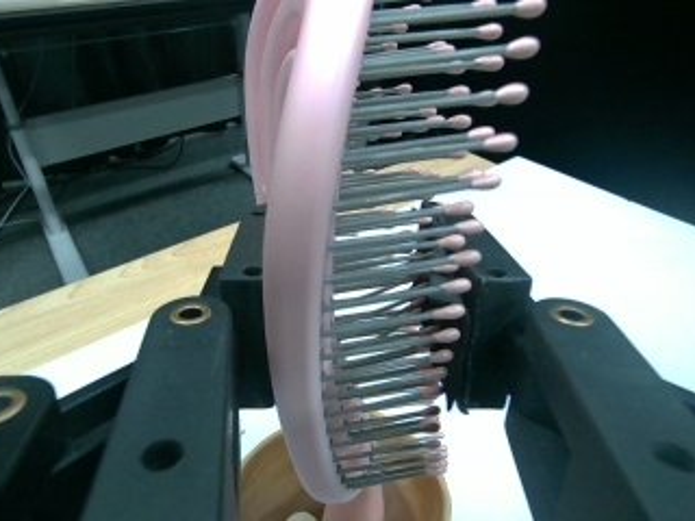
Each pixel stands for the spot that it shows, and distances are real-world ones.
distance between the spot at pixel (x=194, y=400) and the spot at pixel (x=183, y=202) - 1757 mm.
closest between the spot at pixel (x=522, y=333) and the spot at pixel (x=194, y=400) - The spot at pixel (x=194, y=400).
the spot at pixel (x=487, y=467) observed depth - 250 mm.
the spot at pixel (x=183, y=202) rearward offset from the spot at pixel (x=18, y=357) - 1401 mm.
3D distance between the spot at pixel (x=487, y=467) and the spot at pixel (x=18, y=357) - 298 mm.
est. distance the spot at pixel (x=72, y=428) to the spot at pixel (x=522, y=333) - 74 mm.
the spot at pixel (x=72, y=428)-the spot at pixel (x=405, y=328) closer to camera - The spot at pixel (x=72, y=428).
